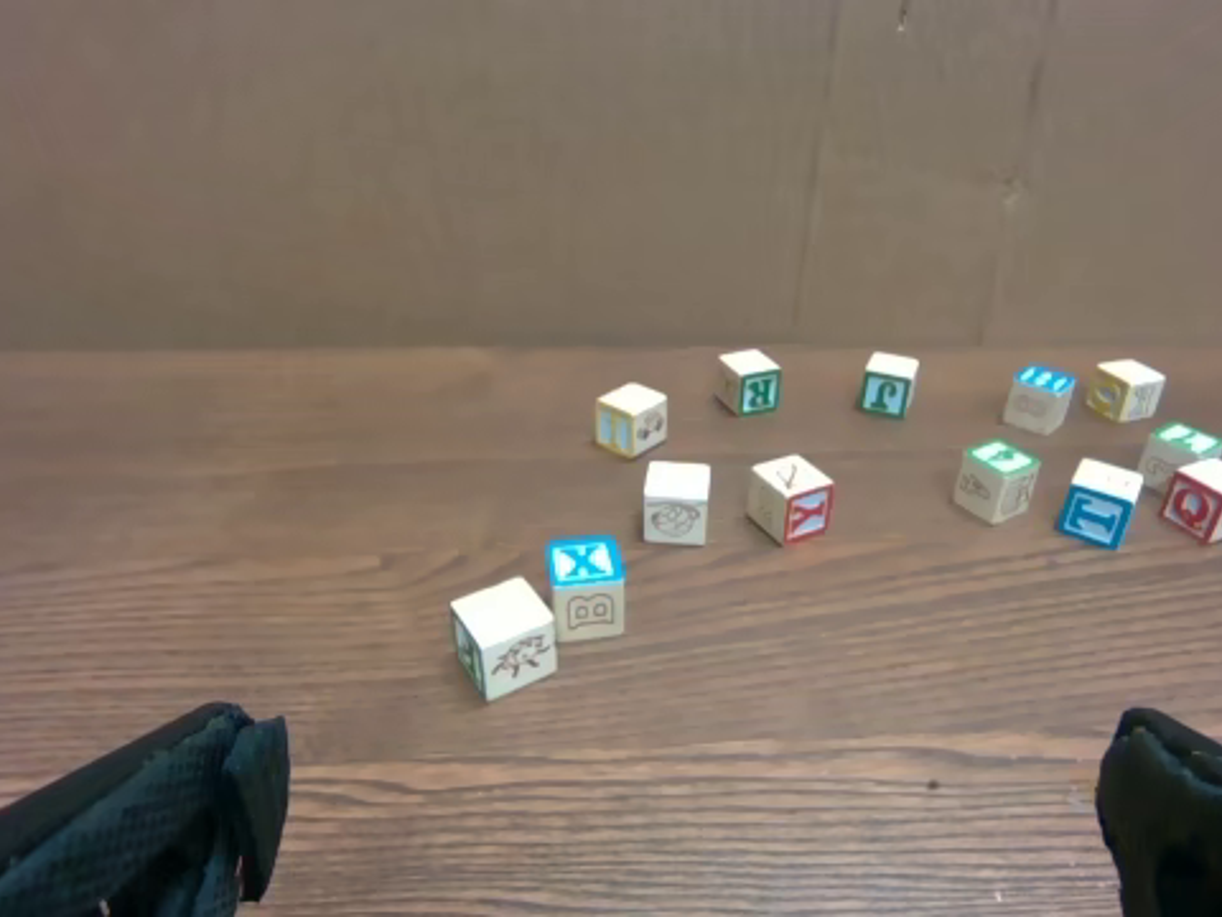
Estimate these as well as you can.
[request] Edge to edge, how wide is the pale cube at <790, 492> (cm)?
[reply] 4.1
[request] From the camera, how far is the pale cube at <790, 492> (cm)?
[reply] 39.7
